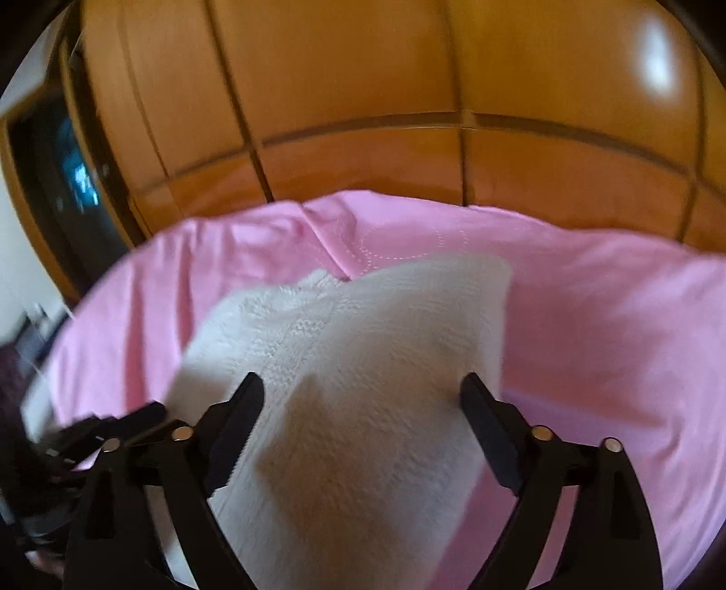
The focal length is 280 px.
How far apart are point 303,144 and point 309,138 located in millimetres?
18

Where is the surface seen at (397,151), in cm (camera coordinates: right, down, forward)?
(5.5, -23.4, 38.5)

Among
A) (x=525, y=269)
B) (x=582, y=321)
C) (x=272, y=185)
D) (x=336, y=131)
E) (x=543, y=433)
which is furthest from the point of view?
(x=272, y=185)

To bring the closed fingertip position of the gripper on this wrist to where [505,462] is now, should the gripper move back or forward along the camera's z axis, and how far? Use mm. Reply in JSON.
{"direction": "back", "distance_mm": 60}

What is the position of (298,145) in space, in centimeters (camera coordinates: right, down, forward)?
(-11.6, -28.4, 43.6)

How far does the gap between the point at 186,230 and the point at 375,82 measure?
0.48 metres

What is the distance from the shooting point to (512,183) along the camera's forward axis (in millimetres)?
340

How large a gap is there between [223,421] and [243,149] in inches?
22.52

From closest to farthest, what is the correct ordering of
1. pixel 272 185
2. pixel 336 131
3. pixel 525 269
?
1. pixel 525 269
2. pixel 336 131
3. pixel 272 185

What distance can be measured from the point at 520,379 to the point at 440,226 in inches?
8.97

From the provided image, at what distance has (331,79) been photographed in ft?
1.07

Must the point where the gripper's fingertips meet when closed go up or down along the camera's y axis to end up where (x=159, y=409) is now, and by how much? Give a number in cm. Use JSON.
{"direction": "down", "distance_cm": 4.7}

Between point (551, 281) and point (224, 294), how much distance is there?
1.278 feet

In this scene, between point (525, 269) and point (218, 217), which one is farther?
point (218, 217)

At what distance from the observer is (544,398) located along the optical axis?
0.17 meters

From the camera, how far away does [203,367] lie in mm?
181

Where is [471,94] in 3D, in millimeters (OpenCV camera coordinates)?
(148, -282, 276)

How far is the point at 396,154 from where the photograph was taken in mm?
389

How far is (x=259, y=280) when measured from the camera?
33.7 centimetres

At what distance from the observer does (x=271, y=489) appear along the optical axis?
101 millimetres

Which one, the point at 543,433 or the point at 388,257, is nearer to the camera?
the point at 543,433

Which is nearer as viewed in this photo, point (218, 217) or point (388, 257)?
point (388, 257)

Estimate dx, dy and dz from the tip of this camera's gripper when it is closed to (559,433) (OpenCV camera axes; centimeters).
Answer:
(14.0, 5.8, 1.5)

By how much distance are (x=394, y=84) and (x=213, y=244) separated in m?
0.40

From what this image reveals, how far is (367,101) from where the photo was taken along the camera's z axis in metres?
0.34

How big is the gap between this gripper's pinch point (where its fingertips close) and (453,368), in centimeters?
4.7

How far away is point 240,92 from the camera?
14.87 inches
